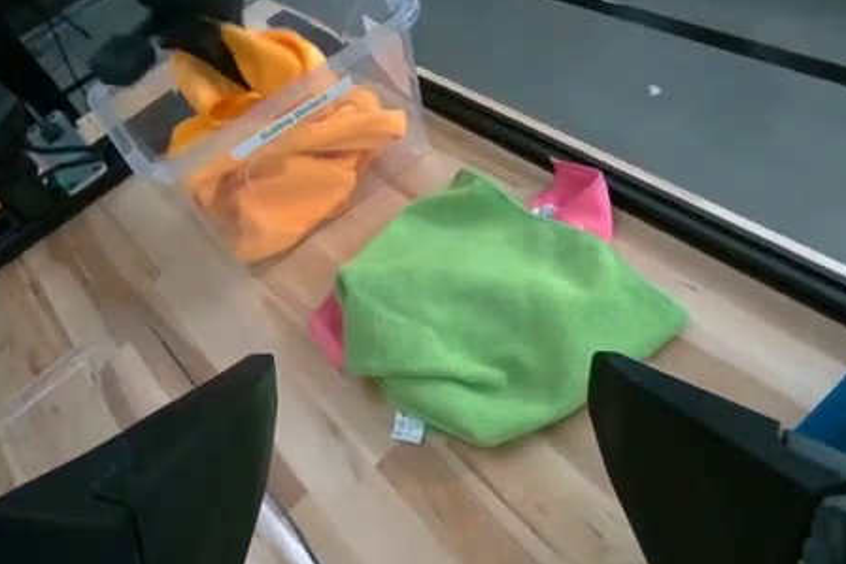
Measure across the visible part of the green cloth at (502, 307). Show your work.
Physical size ≈ 17.7 cm
Opposite edges: (412, 413), (571, 229)
Size in pixels = √((571 - 412)² + (413 - 229)²) = 243 px
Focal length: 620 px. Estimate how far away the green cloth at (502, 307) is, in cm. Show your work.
Depth = focal length · physical size / size in pixels = 620 · 17.7 / 243 = 45.2 cm
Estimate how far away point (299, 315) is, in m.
0.52
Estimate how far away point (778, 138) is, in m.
1.55
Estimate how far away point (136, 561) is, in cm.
5.8
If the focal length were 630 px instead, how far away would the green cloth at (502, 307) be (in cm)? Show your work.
Depth = focal length · physical size / size in pixels = 630 · 17.7 / 243 = 45.9 cm
